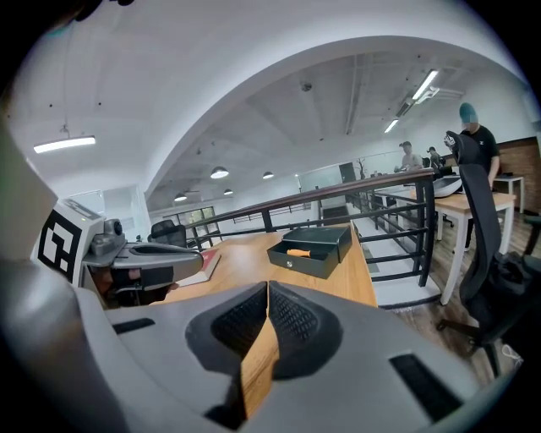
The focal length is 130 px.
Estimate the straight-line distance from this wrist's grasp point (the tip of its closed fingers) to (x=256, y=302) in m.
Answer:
0.02

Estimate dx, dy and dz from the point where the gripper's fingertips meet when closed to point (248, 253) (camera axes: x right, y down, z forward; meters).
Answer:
(-0.107, 0.135, 0.555)

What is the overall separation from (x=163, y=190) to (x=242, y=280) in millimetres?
6262

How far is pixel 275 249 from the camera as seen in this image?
0.50 m

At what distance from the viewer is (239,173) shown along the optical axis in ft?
19.12

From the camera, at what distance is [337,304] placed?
6.0 cm

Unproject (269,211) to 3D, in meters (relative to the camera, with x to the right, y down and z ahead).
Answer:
(-0.010, -0.060, 1.114)

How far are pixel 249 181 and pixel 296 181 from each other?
7.447 feet

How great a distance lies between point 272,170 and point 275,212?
2031 millimetres

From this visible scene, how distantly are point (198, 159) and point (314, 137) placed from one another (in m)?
4.60

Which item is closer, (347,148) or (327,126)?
(327,126)

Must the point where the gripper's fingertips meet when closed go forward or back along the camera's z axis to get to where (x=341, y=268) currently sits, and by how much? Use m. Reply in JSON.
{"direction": "forward", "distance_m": 0.226}

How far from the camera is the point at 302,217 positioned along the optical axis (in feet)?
17.35

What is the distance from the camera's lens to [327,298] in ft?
0.23

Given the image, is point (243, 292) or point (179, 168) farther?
point (179, 168)

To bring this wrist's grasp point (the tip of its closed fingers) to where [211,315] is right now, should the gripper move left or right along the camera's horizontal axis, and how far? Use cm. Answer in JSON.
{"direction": "left", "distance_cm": 2.3}

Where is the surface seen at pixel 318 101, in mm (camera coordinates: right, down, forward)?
(1322, -3205, 2696)

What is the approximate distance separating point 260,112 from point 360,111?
328.6 cm

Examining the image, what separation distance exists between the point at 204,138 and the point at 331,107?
3878 millimetres

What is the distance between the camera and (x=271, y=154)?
540.8 cm

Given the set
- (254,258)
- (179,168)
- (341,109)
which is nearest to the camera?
(254,258)

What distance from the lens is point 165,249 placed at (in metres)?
0.15

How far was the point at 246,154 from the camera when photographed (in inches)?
185.37

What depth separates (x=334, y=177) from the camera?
17.314ft

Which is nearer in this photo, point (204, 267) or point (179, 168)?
point (204, 267)

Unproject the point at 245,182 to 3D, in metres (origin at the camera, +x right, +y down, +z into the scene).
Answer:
(-1.229, -1.769, 6.158)

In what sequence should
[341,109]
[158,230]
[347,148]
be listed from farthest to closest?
1. [347,148]
2. [341,109]
3. [158,230]
